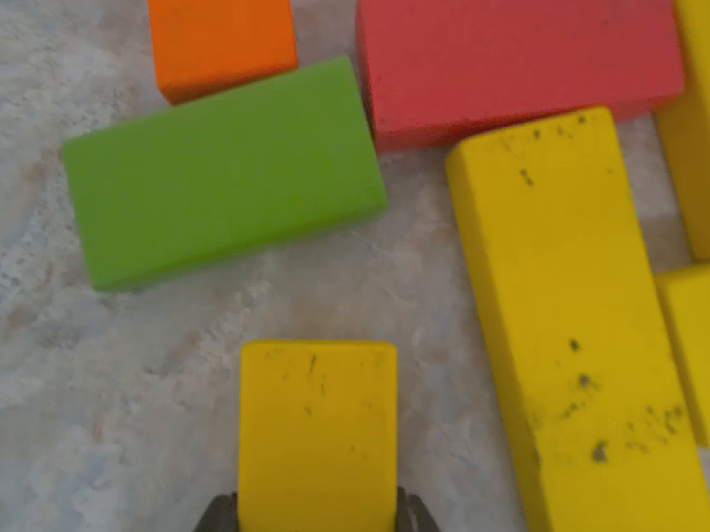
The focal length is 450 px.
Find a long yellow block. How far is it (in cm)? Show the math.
Location: (319, 527)
Edges: (239, 491), (396, 491)
Span in pixels = 396 - 239 = 157 px
Actual span ≈ 2.6 cm
Distance = focal length × actual span / span in pixels = 450 × 2.6 / 157 = 7.5 cm
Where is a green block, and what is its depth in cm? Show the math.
Location: (251, 169)
Edges: (77, 219), (369, 132)
Span in pixels = √((369 - 77)² + (219 - 132)²) = 305 px
Actual span ≈ 5.6 cm
Distance = focal length × actual span / span in pixels = 450 × 5.6 / 305 = 8.3 cm
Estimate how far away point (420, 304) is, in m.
0.09
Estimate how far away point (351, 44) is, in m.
0.10
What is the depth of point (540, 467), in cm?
8.0
